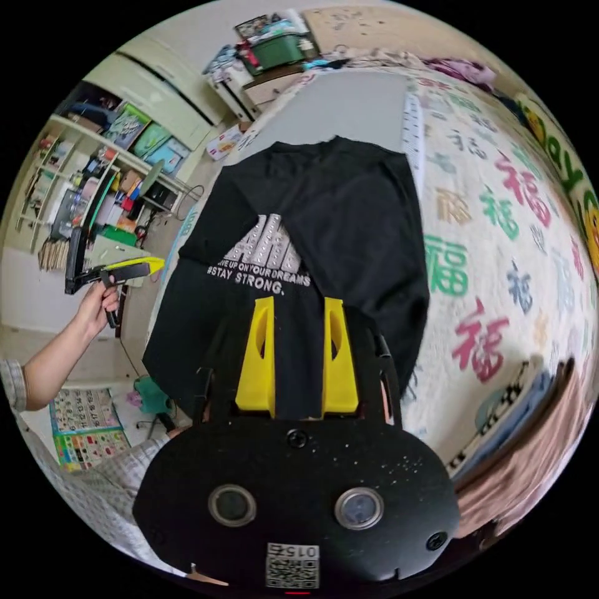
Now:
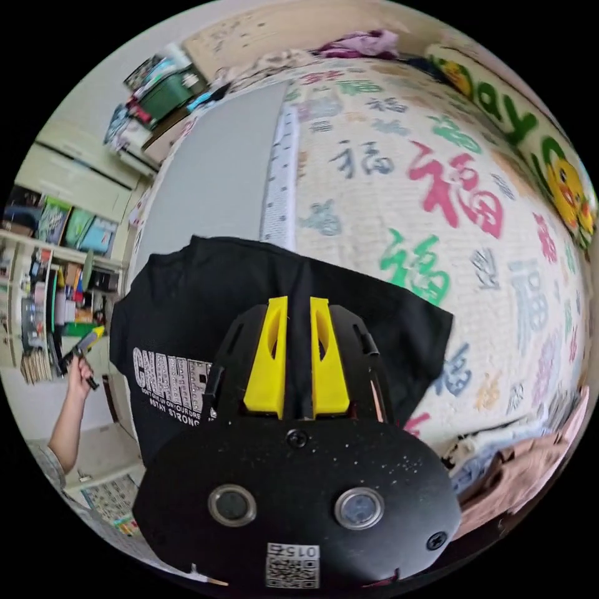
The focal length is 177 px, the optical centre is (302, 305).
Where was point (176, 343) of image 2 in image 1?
[289, 202]
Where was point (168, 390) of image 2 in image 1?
[249, 248]
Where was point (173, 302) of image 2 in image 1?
[297, 172]
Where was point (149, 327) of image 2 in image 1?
[251, 192]
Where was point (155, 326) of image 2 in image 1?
[261, 190]
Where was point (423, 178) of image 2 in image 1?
[504, 171]
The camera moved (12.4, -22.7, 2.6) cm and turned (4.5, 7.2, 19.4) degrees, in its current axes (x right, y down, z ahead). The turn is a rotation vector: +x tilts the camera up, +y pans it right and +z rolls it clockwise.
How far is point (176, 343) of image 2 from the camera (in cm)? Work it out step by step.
Same point in image 1: (289, 202)
Lens distortion: too large to triangulate
Depth: about 29.6 cm
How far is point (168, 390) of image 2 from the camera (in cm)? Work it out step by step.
Same point in image 1: (249, 248)
Lens distortion: too large to triangulate
Depth: about 29.9 cm
